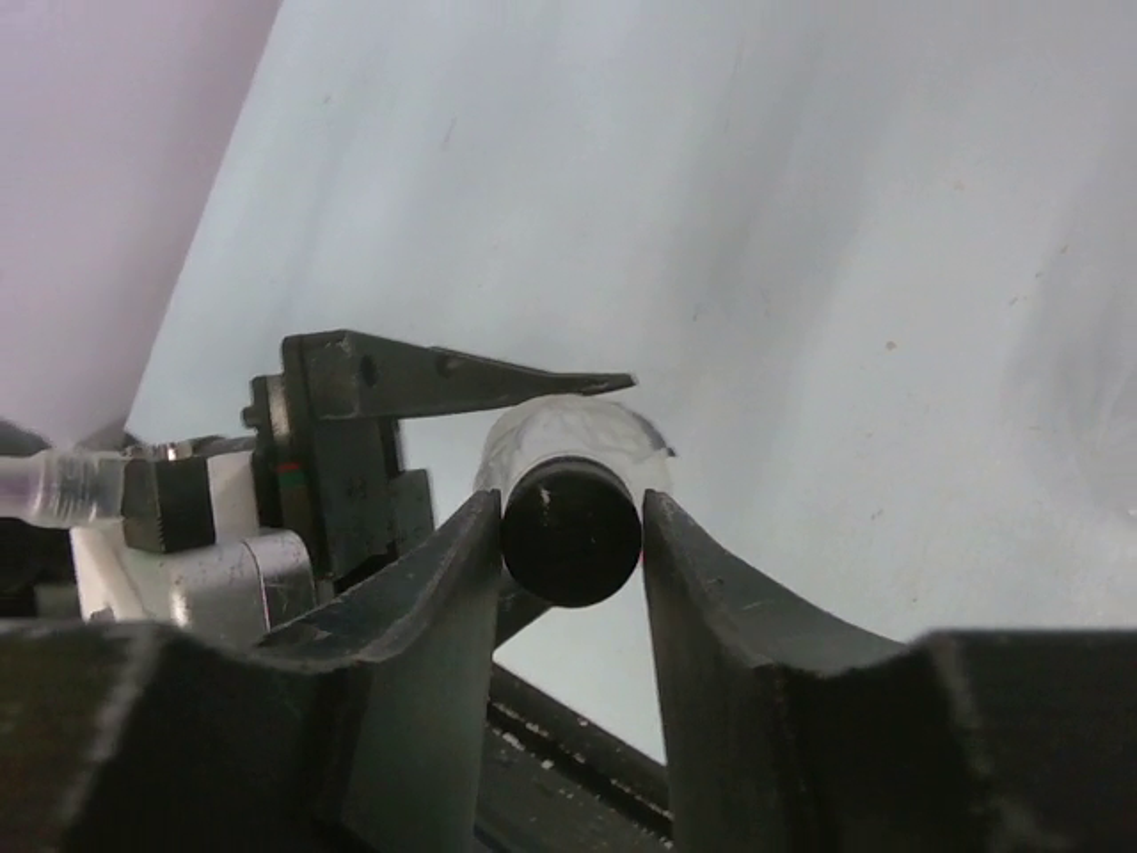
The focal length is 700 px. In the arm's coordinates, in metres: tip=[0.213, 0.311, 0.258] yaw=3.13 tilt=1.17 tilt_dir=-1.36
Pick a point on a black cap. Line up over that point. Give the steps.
Black cap: at (571, 525)
Going straight down, the gripper lands at: (571, 509)
Error right in the image ≈ 0.007 m
Error up in the image ≈ -0.005 m
Image right, in the arm's axes = (cos(yaw), sin(yaw)) = (cos(3.13), sin(3.13)) = (-1.000, 0.012)
Image up, in the arm's axes = (-sin(yaw), cos(yaw)) = (-0.012, -1.000)
Move = error right × image right + error up × image up = 0.007 × (-1.000, 0.012) + (-0.005) × (-0.012, -1.000) = (-0.007, 0.005) m
New position = tip + move = (0.213, 0.311) + (-0.007, 0.005) = (0.206, 0.316) m
Distance to move = √((-0.007)² + 0.005²) = 0.009 m
Lined up before moving (within 0.02 m)? 0.009 < 0.02, so yes
